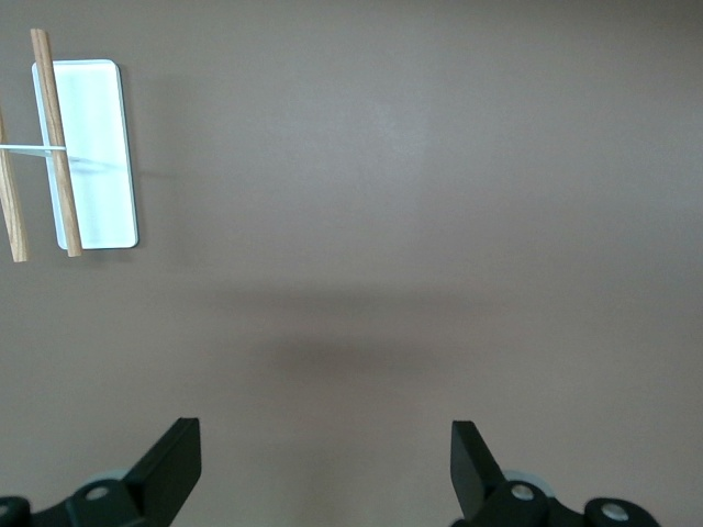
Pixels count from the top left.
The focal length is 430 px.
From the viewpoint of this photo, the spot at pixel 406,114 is 54.5 cm away.
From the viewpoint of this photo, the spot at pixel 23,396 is 61.4 cm away.
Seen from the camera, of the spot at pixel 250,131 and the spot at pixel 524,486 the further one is the spot at pixel 250,131.
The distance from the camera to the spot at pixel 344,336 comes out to 59.6 cm.
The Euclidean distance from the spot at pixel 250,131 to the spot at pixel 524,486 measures 53.1 cm.
